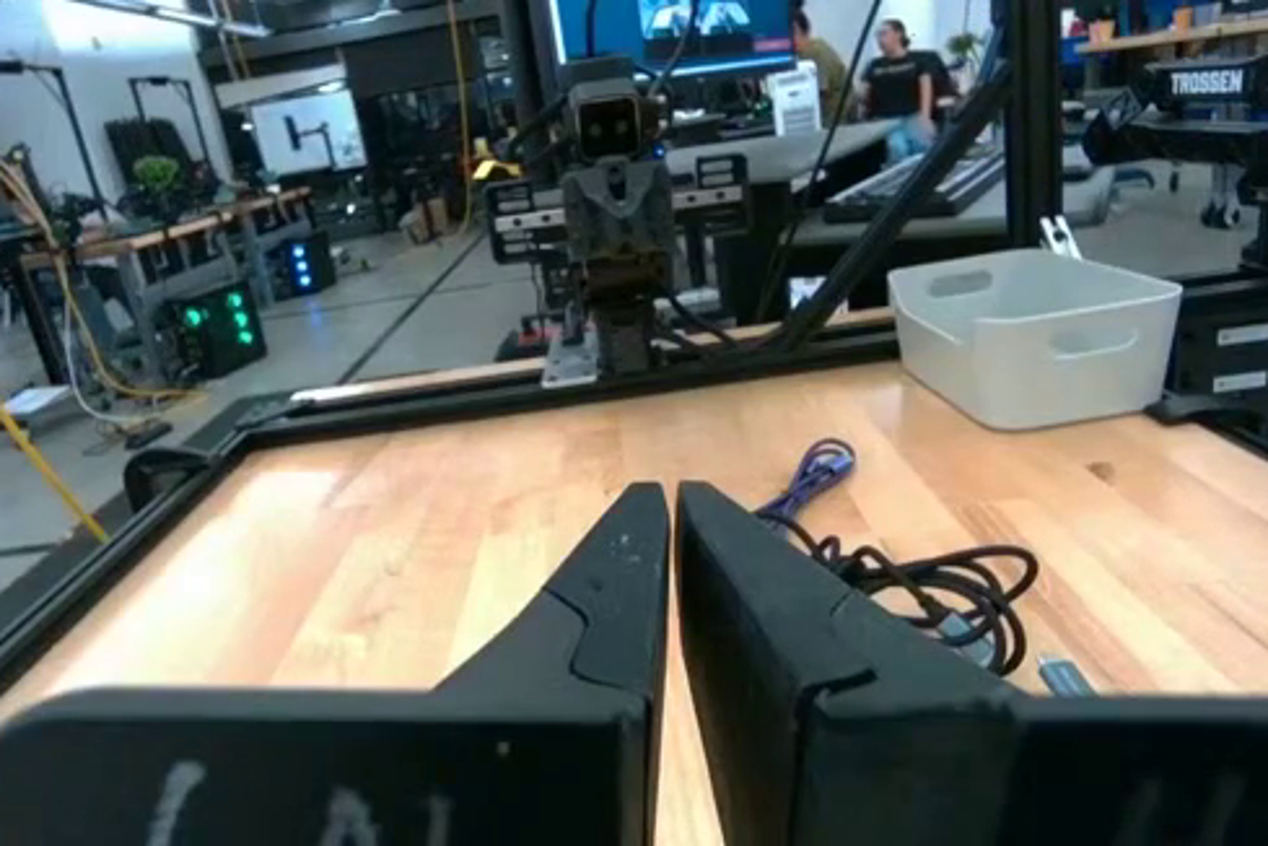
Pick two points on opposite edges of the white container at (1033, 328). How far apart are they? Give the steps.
Actual size ≈ 19.1 cm
Edge pixels: (903, 358), (1177, 315)
Size in the image = √((1177 − 903)² + (358 − 315)²) = 277 px
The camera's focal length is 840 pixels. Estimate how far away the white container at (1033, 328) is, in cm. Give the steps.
Distance = focal length × actual size / size in the image = 840 × 19.1 / 277 = 57.9 cm
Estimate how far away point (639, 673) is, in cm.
6.3
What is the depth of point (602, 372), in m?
0.775
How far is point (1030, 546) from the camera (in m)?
0.435
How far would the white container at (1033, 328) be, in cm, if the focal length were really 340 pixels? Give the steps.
Distance = focal length × actual size / size in the image = 340 × 19.1 / 277 = 23.4 cm
